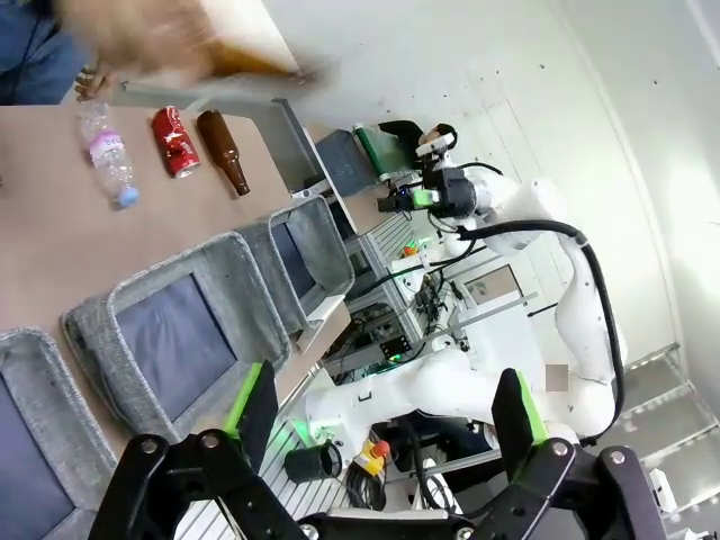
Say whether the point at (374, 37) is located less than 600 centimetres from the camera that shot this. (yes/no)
yes
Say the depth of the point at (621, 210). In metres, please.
About 2.808 metres from the camera.
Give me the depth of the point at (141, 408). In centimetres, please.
Somewhere near 37.8 centimetres.
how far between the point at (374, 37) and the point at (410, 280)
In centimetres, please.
Straight line: 215.3 centimetres.
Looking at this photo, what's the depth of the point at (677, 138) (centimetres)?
Close to 187.1 centimetres.
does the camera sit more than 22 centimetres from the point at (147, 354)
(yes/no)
yes
